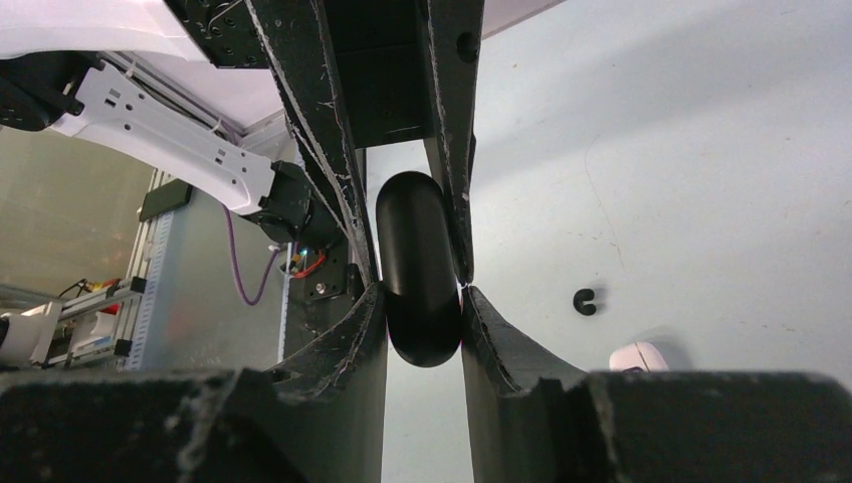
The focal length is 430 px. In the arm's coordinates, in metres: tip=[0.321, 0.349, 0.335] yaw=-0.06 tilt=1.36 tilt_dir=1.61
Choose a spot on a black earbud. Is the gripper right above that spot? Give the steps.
Black earbud: pixel (584, 296)
Spot straight below the gripper: (428, 292)
Gap right in the picture ≈ 0.020 m
Gap up in the picture ≈ 0.092 m
Picture right, in the arm's axes = (cos(yaw), sin(yaw)) = (cos(-0.06), sin(-0.06)) = (0.998, -0.060)
Picture up, in the arm's axes = (-sin(yaw), cos(yaw)) = (0.060, 0.998)
Move = gap right × picture right + gap up × picture up = 0.020 × (0.998, -0.060) + 0.092 × (0.060, 0.998) = (0.025, 0.091) m
New position = tip + move = (0.321, 0.349) + (0.025, 0.091) = (0.346, 0.440) m
Distance to move = √(0.025² + 0.091²) = 0.094 m
Lined up (within 0.02 m)? 0.094 ≥ 0.02, so no
